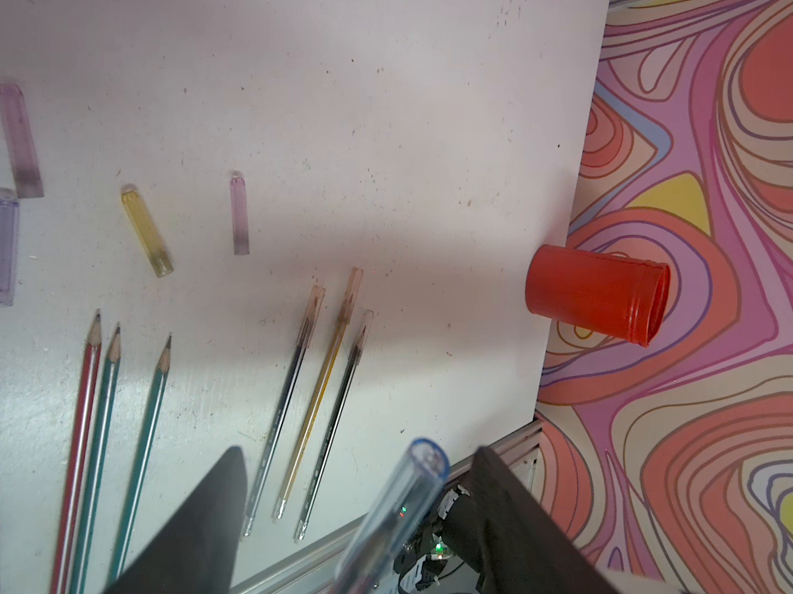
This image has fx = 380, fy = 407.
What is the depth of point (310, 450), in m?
0.328
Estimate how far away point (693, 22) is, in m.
0.585
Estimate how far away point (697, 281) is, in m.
0.556
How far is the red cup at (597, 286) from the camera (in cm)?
48.5
